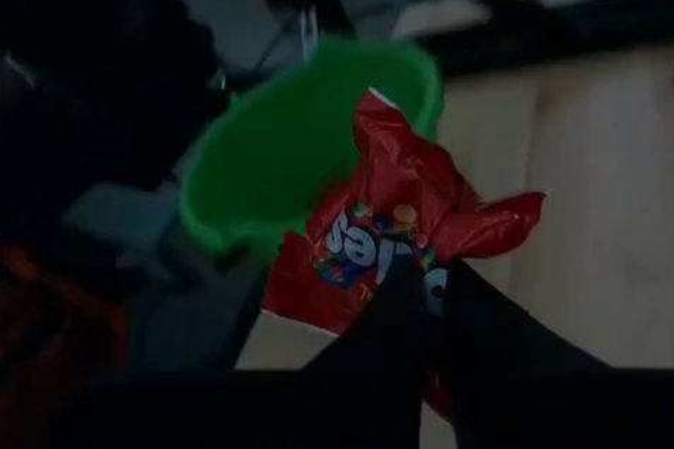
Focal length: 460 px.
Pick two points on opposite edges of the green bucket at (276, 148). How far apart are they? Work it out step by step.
True size ≈ 16.3 cm
Edges: (187, 230), (421, 52)
Size in the image = √((421 − 187)² + (230 − 52)²) = 294 px
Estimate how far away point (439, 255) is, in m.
0.102
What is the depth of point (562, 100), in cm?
39.0
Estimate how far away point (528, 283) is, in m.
0.292
